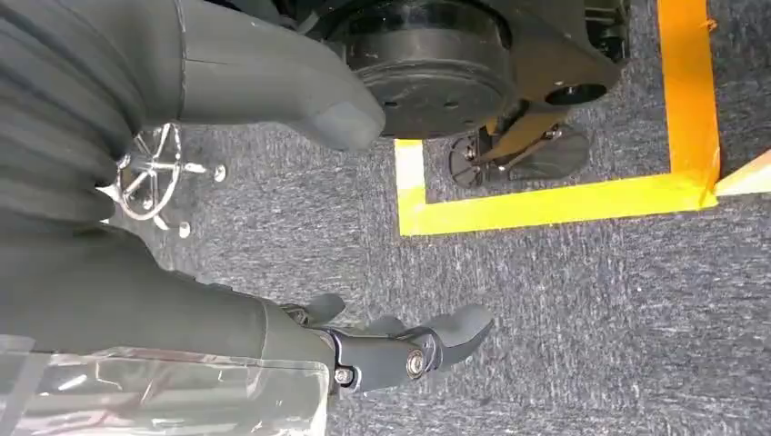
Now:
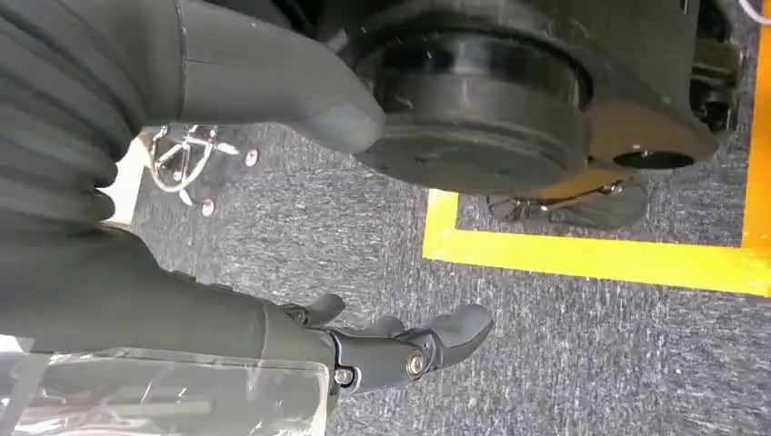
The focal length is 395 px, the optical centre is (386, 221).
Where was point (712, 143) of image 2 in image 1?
[615, 71]
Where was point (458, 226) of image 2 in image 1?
[428, 201]
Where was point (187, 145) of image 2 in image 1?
[154, 172]
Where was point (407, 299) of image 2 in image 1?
[393, 277]
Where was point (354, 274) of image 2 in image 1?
[339, 264]
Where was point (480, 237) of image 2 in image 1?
[450, 207]
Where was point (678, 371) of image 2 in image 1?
[639, 289]
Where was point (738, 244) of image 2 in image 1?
[669, 170]
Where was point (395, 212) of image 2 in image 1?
[367, 199]
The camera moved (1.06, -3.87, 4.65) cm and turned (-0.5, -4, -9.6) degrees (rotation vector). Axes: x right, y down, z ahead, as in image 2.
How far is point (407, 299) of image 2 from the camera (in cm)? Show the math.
In image 1: (393, 277)
Lens distortion: small
Corrected for the turn = (393, 277) rotated by (0.5, 4, 9.6) degrees = (411, 276)
Parallax in y = 276 - 299 = -23 px
Pixels from centre = 276 - 221 = 55 px
Depth = (focal length * move down - pixels from centre * move ahead) / parallax = (395 * (-3.87) - 55 * 4.65) / (-23) = (-1528.65 - 255.75) / (-23) = -1784.4 / (-23) = 77.6 cm
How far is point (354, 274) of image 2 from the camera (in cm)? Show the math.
In image 1: (339, 264)
Lens distortion: small
Corrected for the turn = (339, 264) rotated by (0.5, 4, 9.6) degrees = (361, 254)
Parallax in y = 254 - 274 = -20 px
Pixels from centre = 254 - 221 = 33 px
Depth = (focal length * move down - pixels from centre * move ahead) / parallax = (395 * (-3.87) - 33 * 4.65) / (-20) = (-1528.65 - 153.45) / (-20) = -1682.1 / (-20) = 84.1 cm
